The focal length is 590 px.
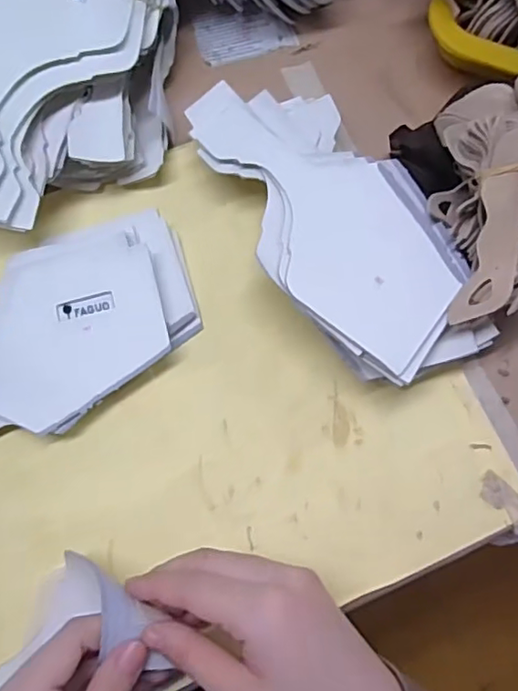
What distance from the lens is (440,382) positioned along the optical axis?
0.383m

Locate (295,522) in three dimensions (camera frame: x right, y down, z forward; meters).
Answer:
(0.022, 0.105, 0.362)

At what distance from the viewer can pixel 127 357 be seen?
35.8 cm

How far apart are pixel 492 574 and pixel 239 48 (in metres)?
0.941

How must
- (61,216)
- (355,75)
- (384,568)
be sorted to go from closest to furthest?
(384,568)
(61,216)
(355,75)

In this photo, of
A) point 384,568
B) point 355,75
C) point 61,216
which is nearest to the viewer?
point 384,568

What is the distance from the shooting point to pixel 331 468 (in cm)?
37.1

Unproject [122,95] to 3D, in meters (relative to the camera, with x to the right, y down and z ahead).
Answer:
(-0.089, -0.163, 0.372)

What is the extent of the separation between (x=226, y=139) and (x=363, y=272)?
125 millimetres

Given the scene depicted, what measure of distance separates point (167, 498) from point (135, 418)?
0.051m

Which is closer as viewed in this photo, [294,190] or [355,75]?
[294,190]

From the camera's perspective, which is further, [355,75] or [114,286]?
[355,75]

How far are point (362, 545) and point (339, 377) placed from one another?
100 millimetres

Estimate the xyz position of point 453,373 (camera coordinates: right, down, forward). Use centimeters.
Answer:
(12.4, 1.7, 38.4)

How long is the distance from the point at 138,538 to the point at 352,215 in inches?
9.10

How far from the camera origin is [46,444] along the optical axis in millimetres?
361

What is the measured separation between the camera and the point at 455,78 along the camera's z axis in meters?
0.426

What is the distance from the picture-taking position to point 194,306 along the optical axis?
383 millimetres

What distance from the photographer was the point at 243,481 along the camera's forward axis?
0.367 m

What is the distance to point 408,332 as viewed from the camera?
34.3 centimetres

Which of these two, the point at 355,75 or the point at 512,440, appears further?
the point at 355,75

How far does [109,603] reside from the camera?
0.988 ft

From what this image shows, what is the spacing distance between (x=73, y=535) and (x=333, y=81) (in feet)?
1.166
